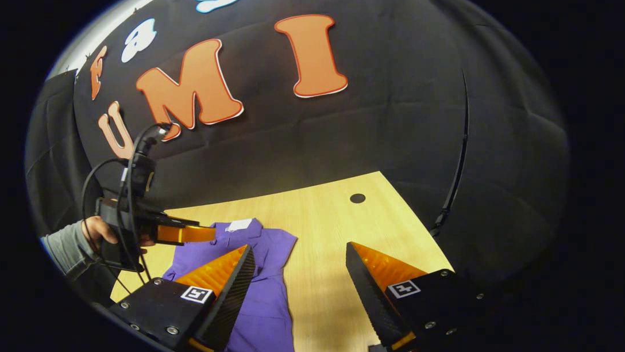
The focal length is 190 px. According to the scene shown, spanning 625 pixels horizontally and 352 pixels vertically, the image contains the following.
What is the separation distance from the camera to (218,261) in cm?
10.9

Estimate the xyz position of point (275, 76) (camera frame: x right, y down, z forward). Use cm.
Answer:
(-9.5, -31.1, 43.3)

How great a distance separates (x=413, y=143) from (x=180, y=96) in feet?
2.715

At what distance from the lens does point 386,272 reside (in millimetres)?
95

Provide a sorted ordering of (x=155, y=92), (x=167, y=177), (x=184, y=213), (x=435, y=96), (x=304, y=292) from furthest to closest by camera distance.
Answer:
1. (x=184, y=213)
2. (x=167, y=177)
3. (x=435, y=96)
4. (x=155, y=92)
5. (x=304, y=292)

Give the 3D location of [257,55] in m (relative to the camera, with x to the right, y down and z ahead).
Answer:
(-0.140, -0.369, 0.383)

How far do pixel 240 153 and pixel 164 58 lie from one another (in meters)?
0.478

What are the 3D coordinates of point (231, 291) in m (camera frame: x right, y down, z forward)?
(-0.045, 0.077, 0.080)

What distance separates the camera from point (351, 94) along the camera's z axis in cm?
49.7

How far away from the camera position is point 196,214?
687 mm

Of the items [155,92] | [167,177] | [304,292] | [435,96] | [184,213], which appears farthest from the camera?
[184,213]

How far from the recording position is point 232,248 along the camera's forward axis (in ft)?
1.553

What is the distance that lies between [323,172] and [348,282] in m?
0.453

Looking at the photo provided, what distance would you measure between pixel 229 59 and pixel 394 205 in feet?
2.244

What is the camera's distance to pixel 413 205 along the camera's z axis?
0.775 m

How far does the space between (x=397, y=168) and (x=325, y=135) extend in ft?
1.120

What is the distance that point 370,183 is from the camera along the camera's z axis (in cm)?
67.1

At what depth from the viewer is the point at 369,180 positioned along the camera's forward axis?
2.245 feet

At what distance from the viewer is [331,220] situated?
543 mm

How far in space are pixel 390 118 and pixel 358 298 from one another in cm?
59.2

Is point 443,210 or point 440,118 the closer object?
point 440,118

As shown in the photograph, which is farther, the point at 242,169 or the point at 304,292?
the point at 242,169

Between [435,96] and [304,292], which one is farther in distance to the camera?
[435,96]
